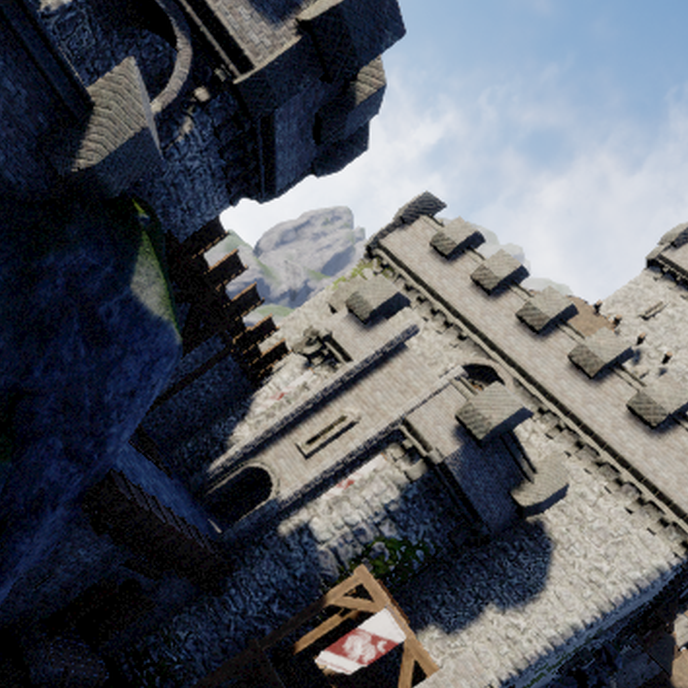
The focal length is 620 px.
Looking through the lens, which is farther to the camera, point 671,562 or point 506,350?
point 506,350

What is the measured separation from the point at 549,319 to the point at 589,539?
9431mm

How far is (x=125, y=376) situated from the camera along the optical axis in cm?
1355

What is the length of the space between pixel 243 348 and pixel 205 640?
12.2 meters

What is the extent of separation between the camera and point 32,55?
33.7 feet

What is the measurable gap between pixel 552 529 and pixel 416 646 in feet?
29.2

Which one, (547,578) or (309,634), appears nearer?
(309,634)

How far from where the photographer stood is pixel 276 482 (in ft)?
77.4

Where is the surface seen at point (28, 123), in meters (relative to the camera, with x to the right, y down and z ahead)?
(-5.54, -3.82, 10.78)

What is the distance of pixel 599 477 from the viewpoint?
25610mm

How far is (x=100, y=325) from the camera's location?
41.8 feet

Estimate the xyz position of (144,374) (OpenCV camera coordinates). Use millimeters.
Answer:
(-4655, 714, 14008)

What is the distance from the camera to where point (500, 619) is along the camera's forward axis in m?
23.3

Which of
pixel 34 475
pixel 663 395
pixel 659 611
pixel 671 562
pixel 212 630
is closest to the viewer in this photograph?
pixel 34 475

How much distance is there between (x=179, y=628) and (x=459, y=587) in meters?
10.9

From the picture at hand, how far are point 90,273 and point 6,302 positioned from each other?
200 centimetres

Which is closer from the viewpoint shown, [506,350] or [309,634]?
[309,634]

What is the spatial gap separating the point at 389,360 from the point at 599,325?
21.1m

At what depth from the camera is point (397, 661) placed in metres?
23.0

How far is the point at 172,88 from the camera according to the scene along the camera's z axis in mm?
14111

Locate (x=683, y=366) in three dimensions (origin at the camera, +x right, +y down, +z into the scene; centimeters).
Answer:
(1928, 176, 4048)

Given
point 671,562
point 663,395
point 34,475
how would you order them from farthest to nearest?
point 663,395
point 671,562
point 34,475

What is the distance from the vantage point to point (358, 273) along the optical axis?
3384 cm
